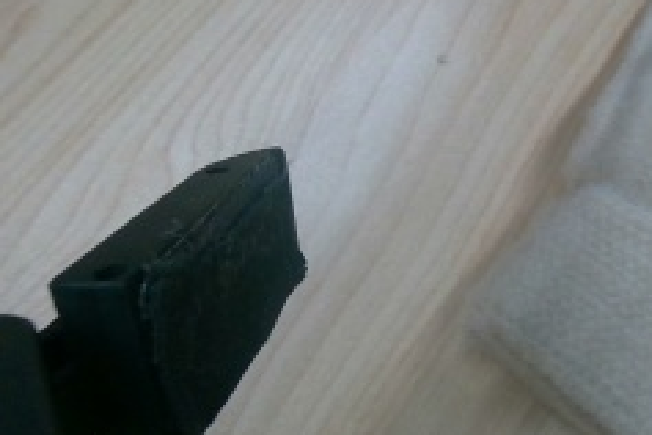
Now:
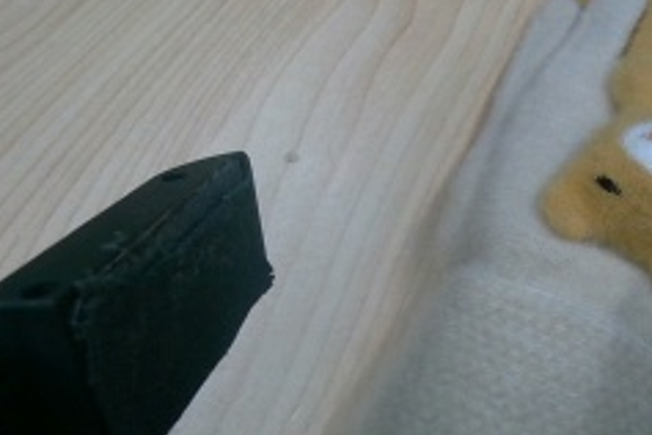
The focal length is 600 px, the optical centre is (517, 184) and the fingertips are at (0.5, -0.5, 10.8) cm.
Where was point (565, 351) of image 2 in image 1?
out of view
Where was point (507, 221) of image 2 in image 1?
[637, 155]
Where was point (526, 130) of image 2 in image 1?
out of view
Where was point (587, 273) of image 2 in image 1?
out of view
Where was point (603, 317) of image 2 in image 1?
out of view
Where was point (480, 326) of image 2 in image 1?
[603, 237]
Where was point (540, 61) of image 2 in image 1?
out of view
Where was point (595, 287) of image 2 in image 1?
out of view
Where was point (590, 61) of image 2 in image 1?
out of view
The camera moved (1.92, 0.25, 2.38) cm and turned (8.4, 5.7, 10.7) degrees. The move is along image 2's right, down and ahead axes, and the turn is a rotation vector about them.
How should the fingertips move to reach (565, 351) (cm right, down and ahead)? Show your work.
In image 1: out of view, so can't triangulate
Depth ≈ 12.6 cm
Right of the camera = (x − centre x) × depth / focal length = (565 − 517) × 12.6 / 600 = 1.0 cm
Down from the camera = (y − centre y) × depth / focal length = (351 − 184) × 12.6 / 600 = 3.5 cm
Offset = (right, down, depth) − fingertips = (1.0, 3.5, 12.6) − (0.5, -0.5, 10.8) = (0.5, 4.0, 1.8) cm
Between the fingers? no
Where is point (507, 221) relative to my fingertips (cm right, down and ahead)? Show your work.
In image 1: (637, 155)
Lens distortion: small
Corrected for the turn = (637, 155) rotated by (-8.4, -5.7, -10.7) degrees = (577, 226)
Shift in x = 577 − 507 = 70 px
Pixels from centre = 577 − 517 = 60 px
Depth = (focal length × move right − pixels from centre × move ahead) / shift = (600 × 1.92 − 60 × 2.38) / 70 = (1152 − 142.8) / 70 = 1009.2 / 70 = 14.4 cm
Right of the camera = (x − centre x) × depth / focal length = (507 − 517) × 14.4 / 600 = -0.2 cm
Down from the camera = (y − centre y) × depth / focal length = (221 − 184) × 14.4 / 600 = 0.9 cm
Offset = (right, down, depth) − fingertips = (-0.2, 0.9, 14.4) − (0.5, -0.5, 10.8) = (-0.7, 1.4, 3.6) cm
Between the fingers? no
